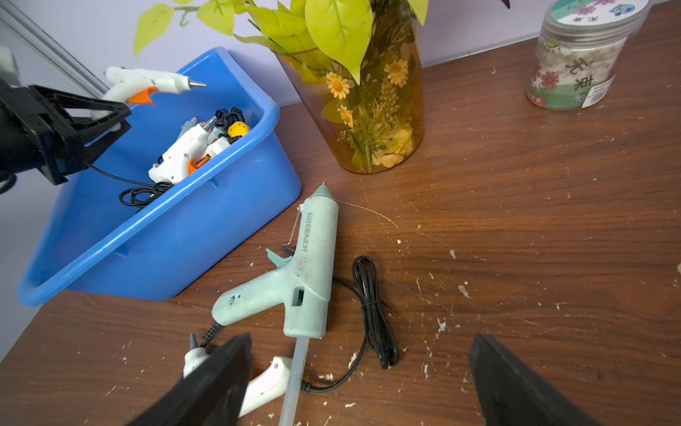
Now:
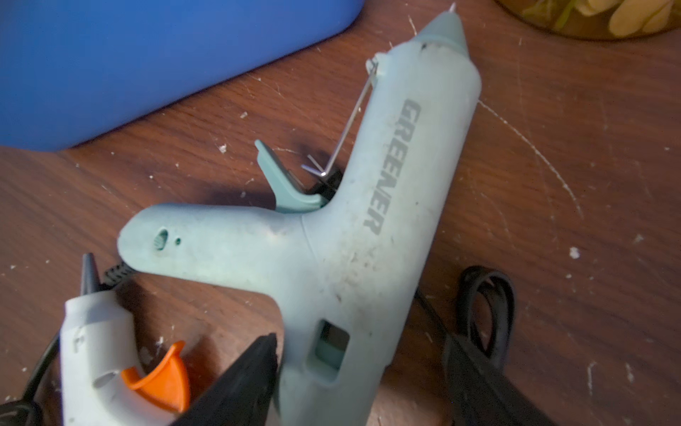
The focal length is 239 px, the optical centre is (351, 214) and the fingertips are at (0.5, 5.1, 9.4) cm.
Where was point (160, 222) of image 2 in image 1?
[230, 293]
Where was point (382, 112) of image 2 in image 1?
[303, 219]
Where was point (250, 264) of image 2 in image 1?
[269, 288]
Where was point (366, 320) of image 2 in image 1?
[308, 278]
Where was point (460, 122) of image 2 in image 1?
[329, 212]
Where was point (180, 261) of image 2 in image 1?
[240, 303]
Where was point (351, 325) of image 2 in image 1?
[303, 282]
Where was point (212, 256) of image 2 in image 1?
[254, 294]
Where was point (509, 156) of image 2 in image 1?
[367, 218]
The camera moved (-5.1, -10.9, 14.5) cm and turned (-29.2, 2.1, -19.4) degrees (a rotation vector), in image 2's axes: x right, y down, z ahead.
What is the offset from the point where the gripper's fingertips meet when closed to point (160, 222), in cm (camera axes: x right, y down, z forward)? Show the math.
In image 1: (230, 293)
Lens distortion: small, but non-square pixels can throw off triangulation
Depth ≈ 11.1 cm
Right of the camera = (x - centre x) · depth / focal length = (160 - 351) · 11.1 / 239 = -8.9 cm
Down from the camera = (y - centre y) · depth / focal length = (222 - 214) · 11.1 / 239 = 0.4 cm
Offset = (right, down, depth) - fingertips = (-8.9, 0.4, 11.1) - (0.5, 5.1, 9.4) = (-9.4, -4.7, 1.7) cm
Would closing now pinch that exact spot? no
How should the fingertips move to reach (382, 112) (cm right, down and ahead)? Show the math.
In image 1: (303, 219)
Lens distortion: small
With the camera's turn undone = (303, 219) rotated by (29.2, -2.1, 19.4) degrees = (310, 67)
Disparity in x = 310 - 382 = -72 px
Pixels from centre = 310 - 351 = -41 px
Depth = (focal length · move right - pixels from centre · move ahead) / disparity = (239 · (-5.1) - (-41) · 14.5) / (-72) = (-1218.9 - (-594.5)) / (-72) = -624.4 / (-72) = 8.7 cm
Right of the camera ≈ 1.1 cm
Down from the camera ≈ -3.5 cm
Offset = (right, down, depth) - fingertips = (1.1, -3.5, 8.7) - (0.5, 5.1, 9.4) = (0.6, -8.6, -0.7) cm
Would closing now pinch that exact spot? no
